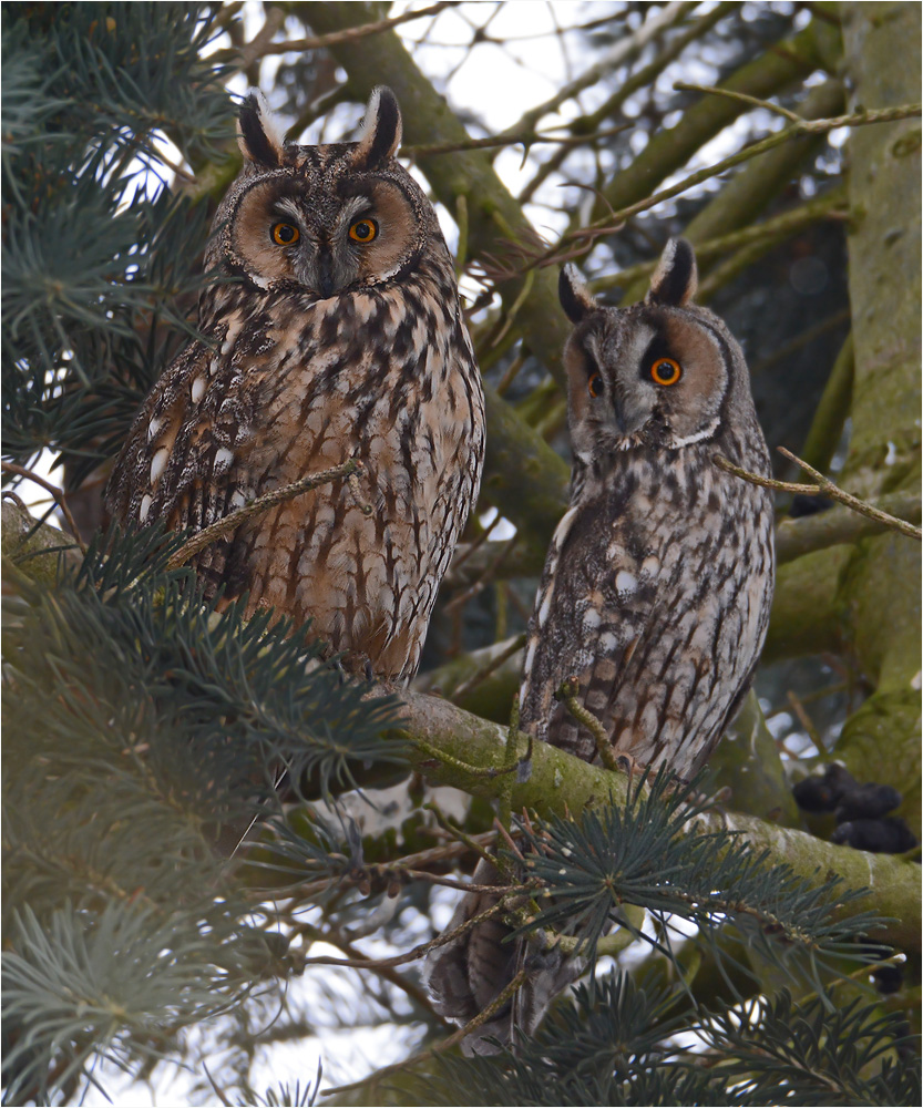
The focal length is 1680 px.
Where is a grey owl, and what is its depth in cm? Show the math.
Position in the image: (633, 577)
Endpoints: (527, 1032), (688, 245)
Span in the image = √((688 − 527)² + (1032 − 245)²) = 803 px
True span ≈ 36.0 cm
Distance = focal length × true span / span in the image = 1680 × 36.0 / 803 = 75.3 cm
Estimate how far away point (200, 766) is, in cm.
44.0
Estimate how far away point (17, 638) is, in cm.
44.5
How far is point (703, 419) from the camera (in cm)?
77.5
